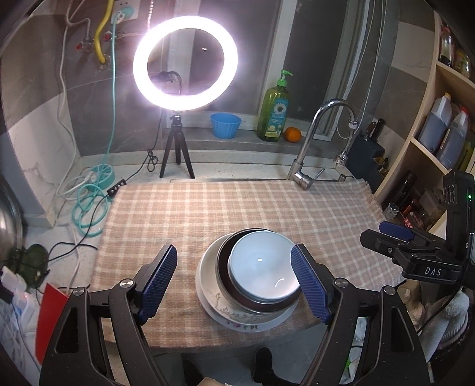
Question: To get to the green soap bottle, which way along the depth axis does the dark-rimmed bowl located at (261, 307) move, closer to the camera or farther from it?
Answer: farther

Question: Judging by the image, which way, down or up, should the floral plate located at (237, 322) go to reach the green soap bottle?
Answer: up

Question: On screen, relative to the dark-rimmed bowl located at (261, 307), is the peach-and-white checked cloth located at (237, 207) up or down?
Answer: up

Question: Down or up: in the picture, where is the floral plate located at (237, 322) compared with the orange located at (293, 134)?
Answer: down

